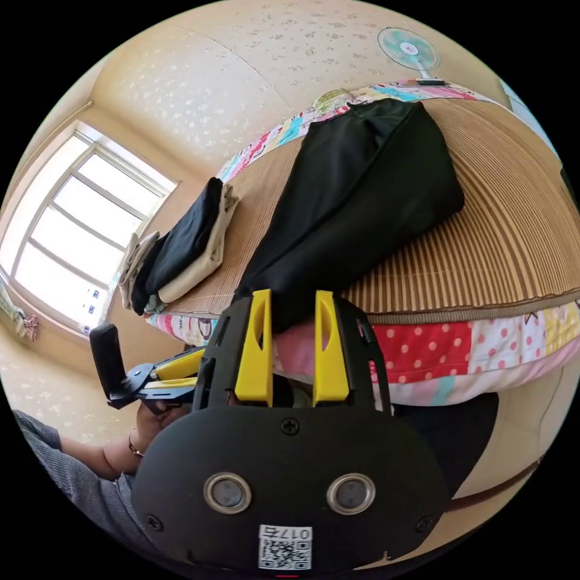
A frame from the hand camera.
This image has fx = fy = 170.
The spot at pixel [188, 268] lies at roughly 0.47 m from the camera.
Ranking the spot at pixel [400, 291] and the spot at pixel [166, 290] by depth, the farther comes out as the spot at pixel [166, 290].
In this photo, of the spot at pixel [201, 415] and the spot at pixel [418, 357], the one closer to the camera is the spot at pixel [201, 415].
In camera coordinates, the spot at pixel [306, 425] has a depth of 0.05 m.
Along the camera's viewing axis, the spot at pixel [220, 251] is 0.48 m out.
